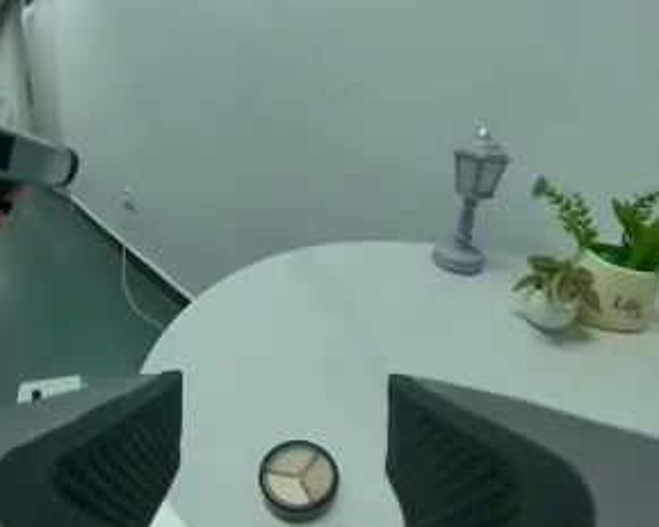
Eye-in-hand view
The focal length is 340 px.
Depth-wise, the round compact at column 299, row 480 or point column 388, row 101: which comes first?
round compact at column 299, row 480
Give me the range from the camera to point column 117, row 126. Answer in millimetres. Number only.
1361
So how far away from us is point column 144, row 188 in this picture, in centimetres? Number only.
136.6
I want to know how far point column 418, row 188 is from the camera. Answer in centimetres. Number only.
65.8
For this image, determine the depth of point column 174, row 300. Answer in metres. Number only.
1.525
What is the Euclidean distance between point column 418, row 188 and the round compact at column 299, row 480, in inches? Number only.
22.3
